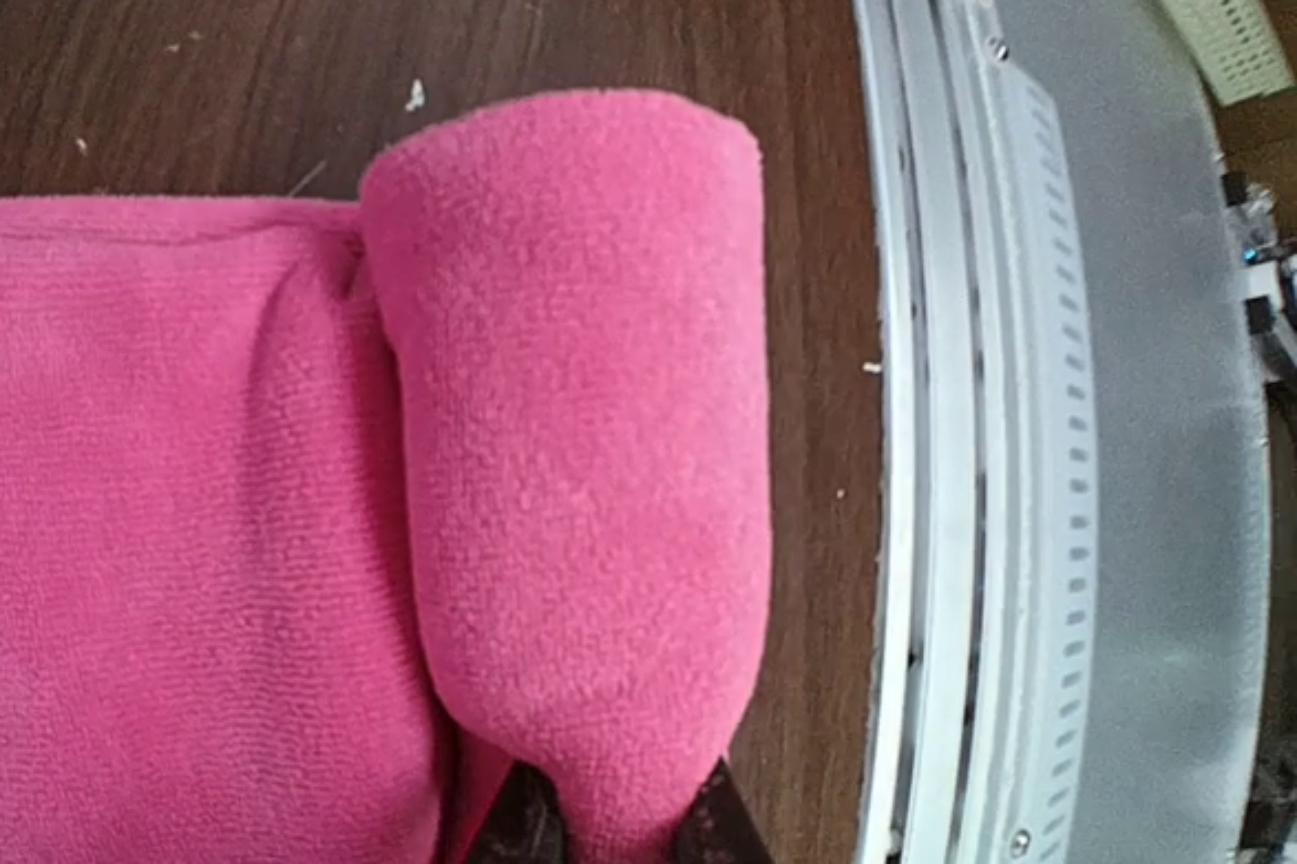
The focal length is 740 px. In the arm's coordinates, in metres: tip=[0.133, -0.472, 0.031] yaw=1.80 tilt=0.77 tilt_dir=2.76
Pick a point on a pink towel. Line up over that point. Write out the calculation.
Pink towel: pixel (297, 513)
Spot straight below the gripper: (537, 730)
Offset right in the picture ≈ -0.042 m
Offset up in the picture ≈ 0.035 m
Picture right, in the arm's axes = (cos(yaw), sin(yaw)) = (cos(1.80), sin(1.80)) = (-0.227, 0.974)
Picture up, in the arm's axes = (-sin(yaw), cos(yaw)) = (-0.974, -0.227)
Move = offset right × picture right + offset up × picture up = -0.042 × (-0.227, 0.974) + 0.035 × (-0.974, -0.227) = (-0.025, -0.049) m
Target = tip + move = (0.133, -0.472) + (-0.025, -0.049) = (0.108, -0.521) m
Distance to move = √((-0.025)² + (-0.049)²) = 0.055 m
Lined up already (within 0.02 m)? 0.055 ≥ 0.02, so no
